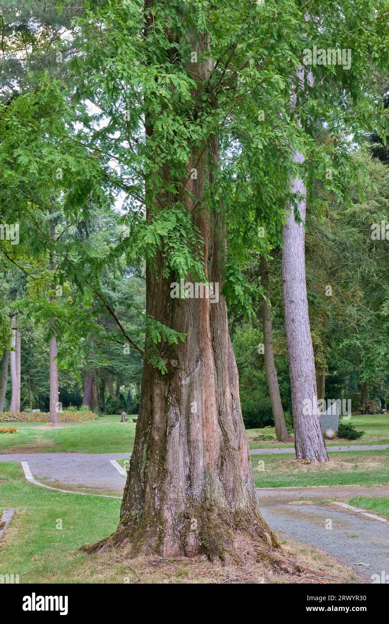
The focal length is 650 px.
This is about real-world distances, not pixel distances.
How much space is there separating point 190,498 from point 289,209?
4.73 meters

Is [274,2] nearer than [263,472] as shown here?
Yes

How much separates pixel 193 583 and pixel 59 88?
5405mm

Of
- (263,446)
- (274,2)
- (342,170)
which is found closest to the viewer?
(274,2)

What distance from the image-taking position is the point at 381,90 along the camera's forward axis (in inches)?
595

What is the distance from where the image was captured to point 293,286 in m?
18.6

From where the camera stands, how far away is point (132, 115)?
6836mm

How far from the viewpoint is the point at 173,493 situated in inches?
295

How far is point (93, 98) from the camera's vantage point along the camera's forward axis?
23.4 ft

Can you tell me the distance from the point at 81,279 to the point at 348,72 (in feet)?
14.1

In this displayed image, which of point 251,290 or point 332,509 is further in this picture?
point 332,509

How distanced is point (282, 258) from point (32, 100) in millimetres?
12829

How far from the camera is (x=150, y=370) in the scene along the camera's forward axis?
808 centimetres

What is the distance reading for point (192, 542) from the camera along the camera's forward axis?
7262 mm

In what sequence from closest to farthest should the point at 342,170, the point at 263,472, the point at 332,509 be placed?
1. the point at 342,170
2. the point at 332,509
3. the point at 263,472

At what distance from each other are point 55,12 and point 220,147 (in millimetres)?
10699

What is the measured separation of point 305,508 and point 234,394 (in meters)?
4.19

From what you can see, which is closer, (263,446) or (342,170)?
(342,170)

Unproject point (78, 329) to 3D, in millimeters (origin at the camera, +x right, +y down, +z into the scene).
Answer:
(-1275, 196, 7176)

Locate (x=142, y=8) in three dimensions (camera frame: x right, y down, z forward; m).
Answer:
(-0.58, -3.38, 7.26)

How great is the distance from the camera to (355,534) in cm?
905

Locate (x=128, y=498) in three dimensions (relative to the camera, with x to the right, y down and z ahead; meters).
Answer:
(-0.80, 2.26, 7.87)

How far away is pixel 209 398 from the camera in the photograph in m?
7.82
